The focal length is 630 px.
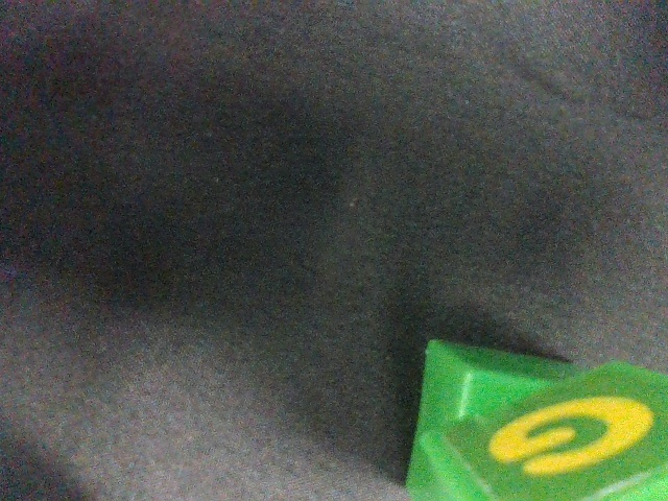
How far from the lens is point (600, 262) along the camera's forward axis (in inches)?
5.17

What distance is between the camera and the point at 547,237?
0.131 metres

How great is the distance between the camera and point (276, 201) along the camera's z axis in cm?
13.3

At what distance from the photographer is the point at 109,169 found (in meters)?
0.133

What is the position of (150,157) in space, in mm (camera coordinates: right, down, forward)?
(-39, -20, 133)

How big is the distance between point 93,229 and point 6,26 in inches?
1.81

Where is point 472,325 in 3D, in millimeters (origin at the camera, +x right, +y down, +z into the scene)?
(28, 15, 132)

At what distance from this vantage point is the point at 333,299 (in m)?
0.133

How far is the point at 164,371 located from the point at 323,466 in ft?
0.127

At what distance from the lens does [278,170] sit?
0.435ft

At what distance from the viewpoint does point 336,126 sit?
0.434 feet

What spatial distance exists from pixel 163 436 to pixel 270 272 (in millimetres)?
41

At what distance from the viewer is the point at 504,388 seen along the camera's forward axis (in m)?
0.112

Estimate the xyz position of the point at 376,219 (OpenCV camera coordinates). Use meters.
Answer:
(0.009, -0.007, 0.132)

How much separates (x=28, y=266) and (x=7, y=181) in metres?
0.018

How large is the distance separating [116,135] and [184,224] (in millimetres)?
23

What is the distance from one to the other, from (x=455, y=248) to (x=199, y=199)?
2.14 inches

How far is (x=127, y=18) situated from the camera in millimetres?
133
